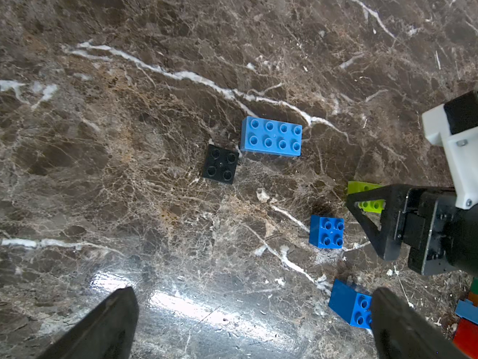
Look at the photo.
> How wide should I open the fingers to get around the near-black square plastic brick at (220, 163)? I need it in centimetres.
3.1 centimetres
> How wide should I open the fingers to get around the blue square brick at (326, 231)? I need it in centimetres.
3.8 centimetres
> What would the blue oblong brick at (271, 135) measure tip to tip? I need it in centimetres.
6.7 centimetres
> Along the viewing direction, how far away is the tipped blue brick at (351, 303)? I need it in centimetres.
25.7 centimetres
